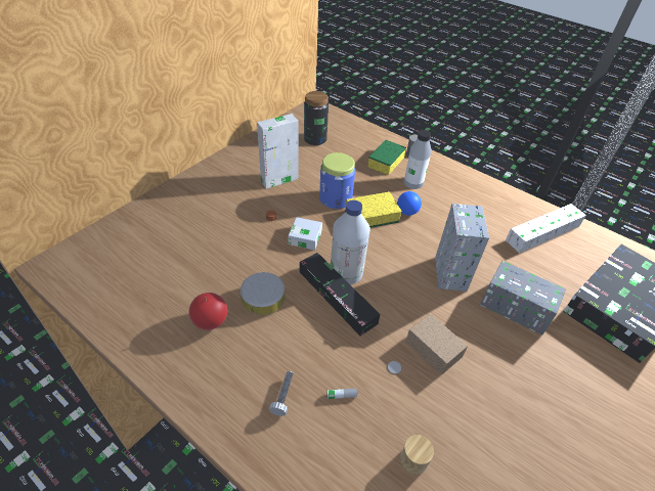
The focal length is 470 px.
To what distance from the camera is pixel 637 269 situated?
963 mm

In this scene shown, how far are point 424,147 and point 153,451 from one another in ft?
4.45

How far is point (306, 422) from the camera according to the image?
0.77 meters

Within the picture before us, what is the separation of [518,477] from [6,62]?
1.04 meters

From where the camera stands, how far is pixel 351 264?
0.93 m

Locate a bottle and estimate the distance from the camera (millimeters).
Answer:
(418, 161), 1138 millimeters

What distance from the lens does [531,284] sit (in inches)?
35.54

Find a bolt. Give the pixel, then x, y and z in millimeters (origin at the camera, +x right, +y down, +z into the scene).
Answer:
(279, 405), at (-76, 256, 758)

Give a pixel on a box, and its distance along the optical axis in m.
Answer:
(277, 149), 1.108 m

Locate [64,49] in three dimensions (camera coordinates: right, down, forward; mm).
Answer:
(-462, -345, 836)

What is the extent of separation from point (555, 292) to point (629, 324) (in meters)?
0.14

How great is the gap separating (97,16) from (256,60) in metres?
0.44

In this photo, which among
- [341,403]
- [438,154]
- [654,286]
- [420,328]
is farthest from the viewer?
[438,154]

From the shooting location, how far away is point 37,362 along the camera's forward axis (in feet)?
6.05

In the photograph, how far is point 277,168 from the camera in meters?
1.15

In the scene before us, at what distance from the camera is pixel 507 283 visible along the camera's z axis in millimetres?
902

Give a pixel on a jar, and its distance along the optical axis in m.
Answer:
(315,118), 1.241 m

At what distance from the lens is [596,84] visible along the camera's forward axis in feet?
7.21

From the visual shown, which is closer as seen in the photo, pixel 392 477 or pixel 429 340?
pixel 392 477

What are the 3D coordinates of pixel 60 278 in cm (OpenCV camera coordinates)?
(-53.3, 6.6, 94.9)

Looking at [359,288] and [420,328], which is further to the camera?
[359,288]
